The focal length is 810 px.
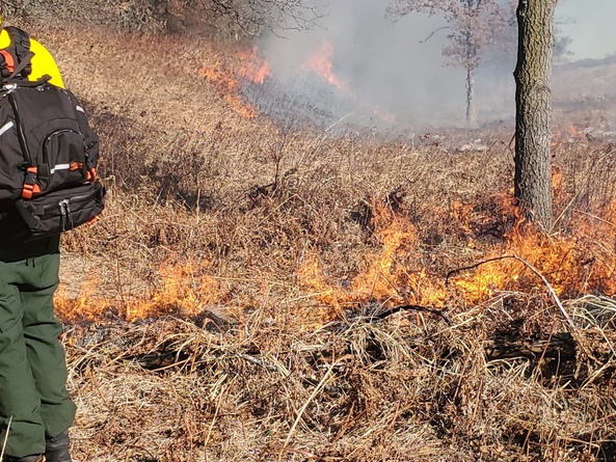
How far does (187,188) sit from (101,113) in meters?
5.06

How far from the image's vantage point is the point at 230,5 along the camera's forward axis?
11.1 metres

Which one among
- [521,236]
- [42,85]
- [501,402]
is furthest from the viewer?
[521,236]

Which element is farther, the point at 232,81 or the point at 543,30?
the point at 232,81

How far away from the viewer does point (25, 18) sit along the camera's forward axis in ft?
67.1

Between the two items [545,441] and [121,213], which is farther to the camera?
[121,213]

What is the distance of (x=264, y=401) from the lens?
429cm

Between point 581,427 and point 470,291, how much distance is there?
1.49 metres

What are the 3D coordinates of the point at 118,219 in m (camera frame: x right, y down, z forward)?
(-1.91, -0.12, 8.00)

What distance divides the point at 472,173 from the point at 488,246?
3.76 m

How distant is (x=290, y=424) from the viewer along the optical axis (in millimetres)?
4140

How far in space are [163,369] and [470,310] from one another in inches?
70.9

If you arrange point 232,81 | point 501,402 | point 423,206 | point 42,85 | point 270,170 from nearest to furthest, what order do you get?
point 42,85 → point 501,402 → point 423,206 → point 270,170 → point 232,81

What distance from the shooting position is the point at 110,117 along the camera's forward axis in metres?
13.9

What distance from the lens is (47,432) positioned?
367cm

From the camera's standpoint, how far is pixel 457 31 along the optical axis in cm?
3281

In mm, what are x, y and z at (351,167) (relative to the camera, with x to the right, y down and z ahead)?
(560, -827, 10687)

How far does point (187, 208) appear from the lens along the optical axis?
911cm

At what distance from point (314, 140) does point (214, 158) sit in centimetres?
194

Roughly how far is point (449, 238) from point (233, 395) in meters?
4.05

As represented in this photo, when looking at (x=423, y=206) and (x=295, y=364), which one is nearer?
(x=295, y=364)

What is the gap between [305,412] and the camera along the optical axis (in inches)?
167

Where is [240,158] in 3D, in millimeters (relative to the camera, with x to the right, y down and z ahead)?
(-1013, -1084, 12013)
